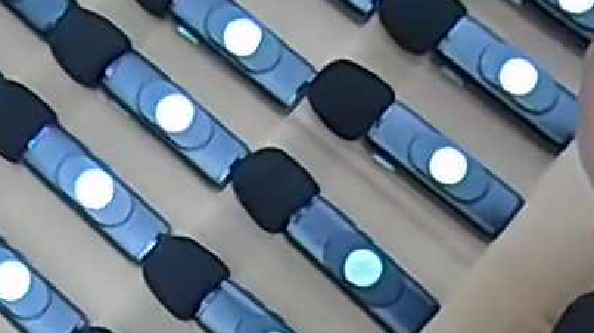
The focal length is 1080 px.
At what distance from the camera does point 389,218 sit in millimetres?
315

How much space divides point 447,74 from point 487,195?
39mm

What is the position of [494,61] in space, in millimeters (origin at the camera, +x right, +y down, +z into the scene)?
(54, -29, 310)

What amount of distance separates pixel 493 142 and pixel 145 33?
0.350 ft

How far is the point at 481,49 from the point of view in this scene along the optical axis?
1.022 feet

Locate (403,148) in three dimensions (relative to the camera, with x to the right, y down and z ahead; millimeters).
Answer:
(29, -5, 305)

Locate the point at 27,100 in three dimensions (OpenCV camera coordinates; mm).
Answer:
(-76, -19, 302)

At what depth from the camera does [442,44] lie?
31.5 cm

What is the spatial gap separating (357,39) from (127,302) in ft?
0.340

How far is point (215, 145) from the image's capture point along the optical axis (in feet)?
0.993

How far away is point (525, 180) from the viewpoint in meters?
0.321

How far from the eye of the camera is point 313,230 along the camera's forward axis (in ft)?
0.976

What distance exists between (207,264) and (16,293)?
52 millimetres

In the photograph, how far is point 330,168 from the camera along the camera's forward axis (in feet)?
1.041

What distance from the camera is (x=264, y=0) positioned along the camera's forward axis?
1.096ft

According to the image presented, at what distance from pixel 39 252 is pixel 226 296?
58 millimetres

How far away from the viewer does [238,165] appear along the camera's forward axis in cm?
30.3

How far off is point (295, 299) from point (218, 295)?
0.027 meters
